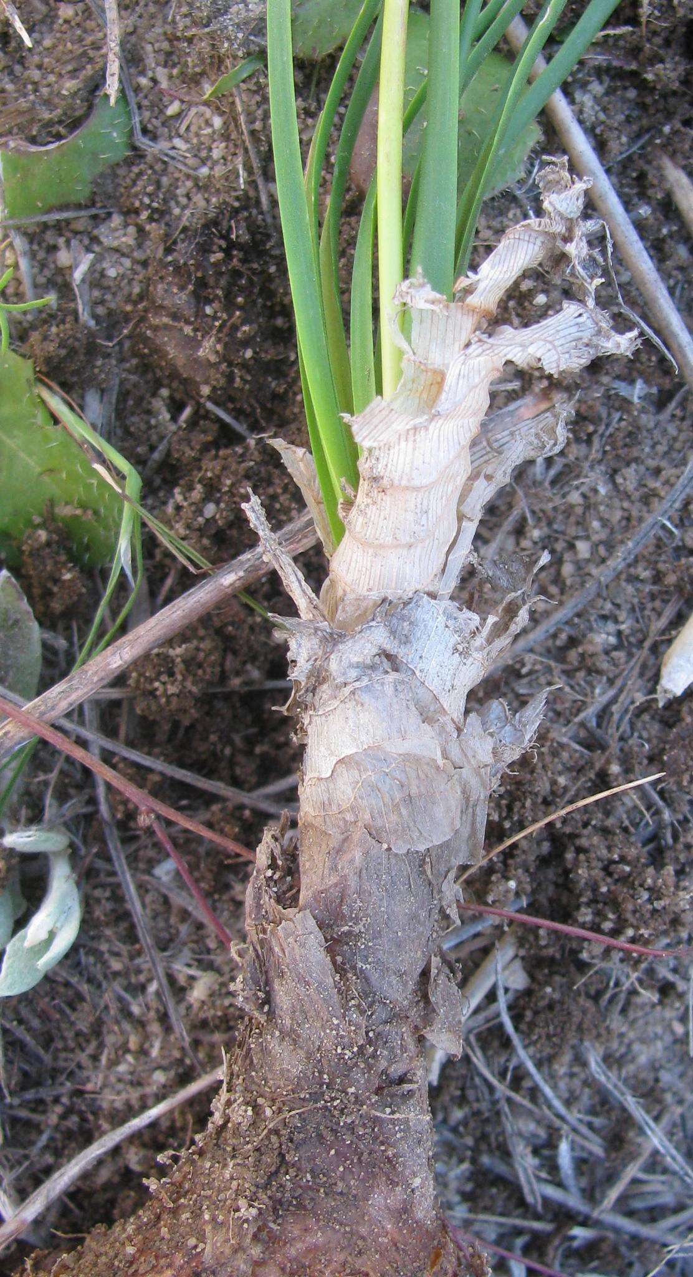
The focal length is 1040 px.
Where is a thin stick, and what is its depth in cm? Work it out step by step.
Location: (141, 918)
Endpoints: (95, 775), (197, 1069)
Size in the image = √((197 − 95)² + (1069 − 775)²) = 311 px
Physical size ≈ 3.5 cm
Depth = focal length × physical size ÷ size in the image = 1040 × 3.5 ÷ 311 = 11.7 cm
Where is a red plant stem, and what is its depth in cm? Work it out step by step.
Location: (192, 884)
Endpoints: (152, 819), (230, 948)
Size in the image = √((230 − 152)² + (948 − 819)²) = 151 px
Physical size ≈ 1.6 cm
Depth = focal length × physical size ÷ size in the image = 1040 × 1.6 ÷ 151 = 11.0 cm
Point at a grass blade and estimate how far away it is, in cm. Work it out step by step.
Location: (364, 308)
Endpoints: (361, 410), (374, 178)
Size in the image = √((374 − 361)² + (410 − 178)²) = 232 px
Physical size ≈ 2.1 cm
Depth = focal length × physical size ÷ size in the image = 1040 × 2.1 ÷ 232 = 9.4 cm
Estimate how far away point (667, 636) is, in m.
0.119
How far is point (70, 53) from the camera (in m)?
0.114
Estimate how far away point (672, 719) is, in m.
0.119
